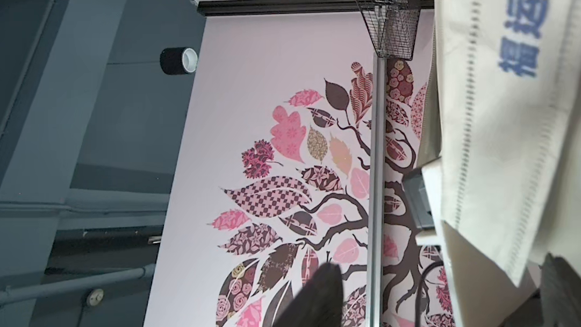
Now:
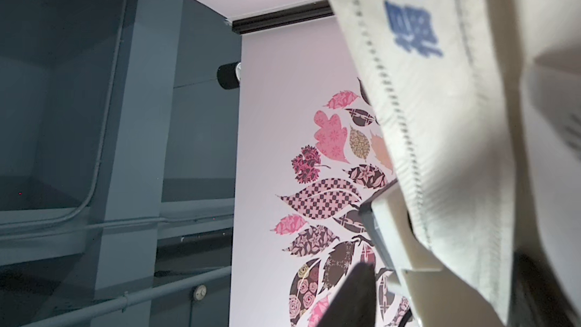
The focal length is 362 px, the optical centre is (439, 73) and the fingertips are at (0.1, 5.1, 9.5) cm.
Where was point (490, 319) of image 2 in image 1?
[505, 282]
